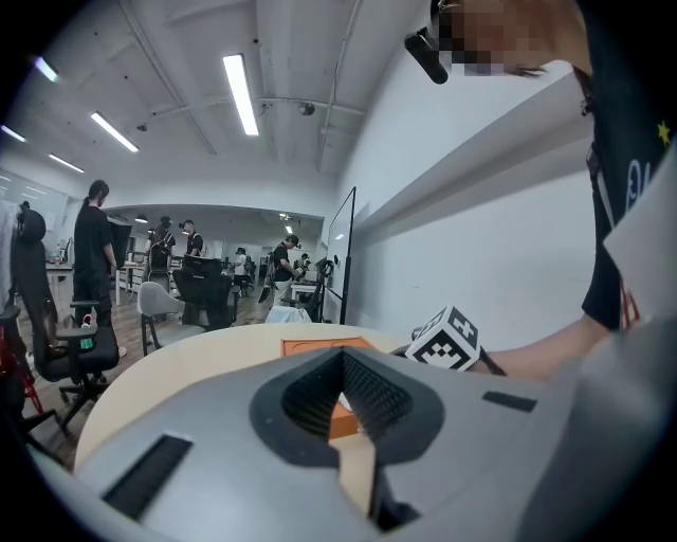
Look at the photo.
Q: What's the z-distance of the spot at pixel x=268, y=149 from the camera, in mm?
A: Approximately 2680 millimeters
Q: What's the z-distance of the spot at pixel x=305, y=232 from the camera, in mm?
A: Approximately 5059 millimeters
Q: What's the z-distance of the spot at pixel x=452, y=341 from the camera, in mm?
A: Approximately 151 millimeters
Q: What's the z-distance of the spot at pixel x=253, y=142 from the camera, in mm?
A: Approximately 2450 millimeters
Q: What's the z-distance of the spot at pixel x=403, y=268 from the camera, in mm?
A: Approximately 976 millimeters
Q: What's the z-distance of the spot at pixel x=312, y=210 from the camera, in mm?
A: Approximately 3174 millimeters
